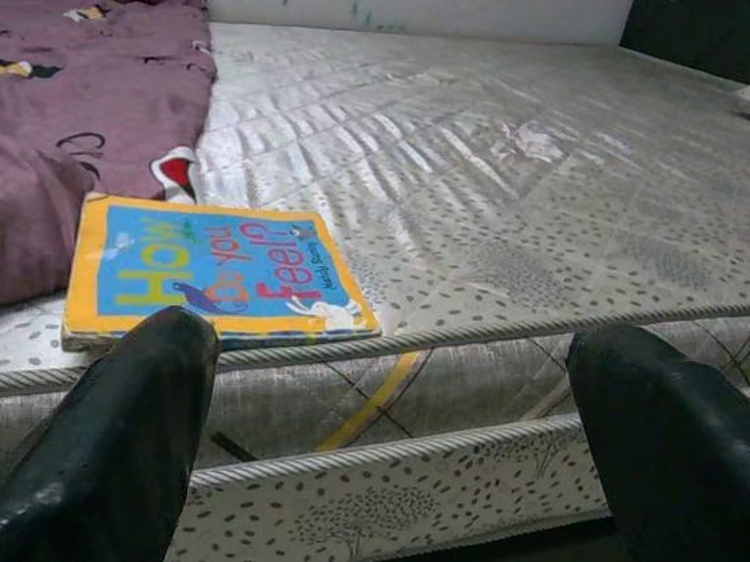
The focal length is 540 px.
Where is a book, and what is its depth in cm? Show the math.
Location: (211, 277)
Edge pixels: (71, 272), (348, 267)
Apparent span = √((348 - 71)² + (272 - 267)²) = 277 px
Actual span ≈ 19.4 cm
Depth = focal length · actual span / apparent span = 540 · 19.4 / 277 = 37.8 cm
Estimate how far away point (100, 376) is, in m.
0.071
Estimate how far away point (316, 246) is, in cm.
44.5
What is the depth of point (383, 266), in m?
0.449
